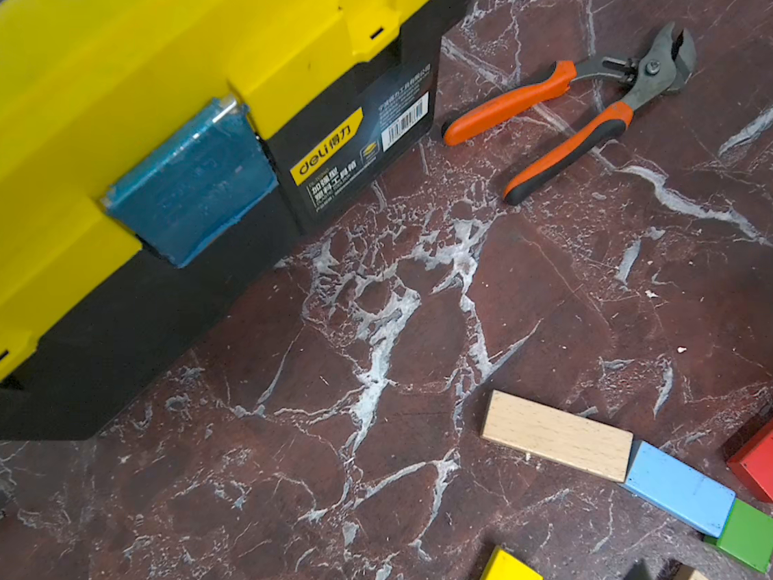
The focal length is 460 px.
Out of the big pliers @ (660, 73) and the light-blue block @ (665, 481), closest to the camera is the light-blue block.
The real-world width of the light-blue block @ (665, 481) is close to 1.2 inches.
